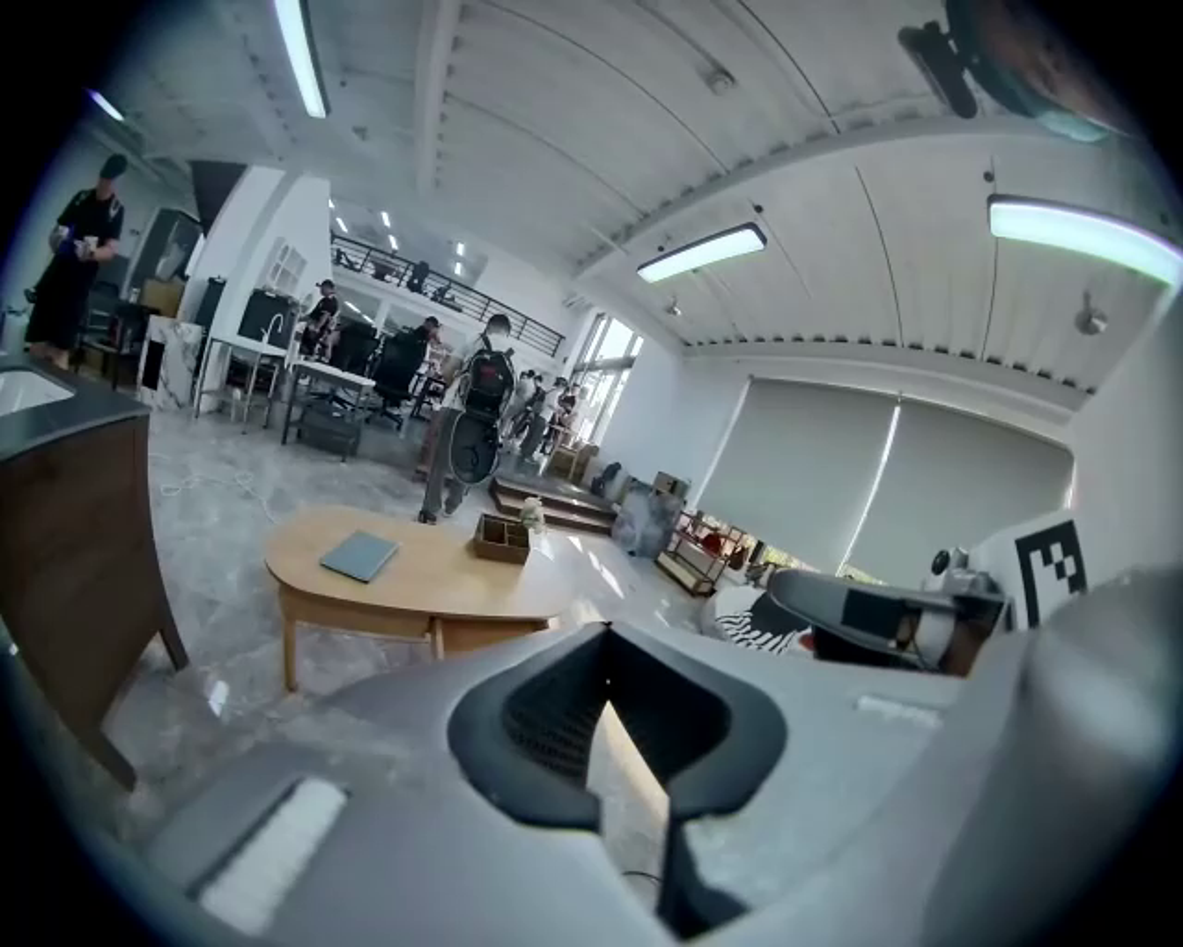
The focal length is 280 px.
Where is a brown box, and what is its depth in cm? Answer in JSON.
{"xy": [503, 541], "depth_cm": 102.5}
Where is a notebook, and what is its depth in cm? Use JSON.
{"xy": [363, 553], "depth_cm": 62.5}
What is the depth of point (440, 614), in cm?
60.9
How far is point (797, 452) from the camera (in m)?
2.463
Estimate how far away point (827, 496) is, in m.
2.157
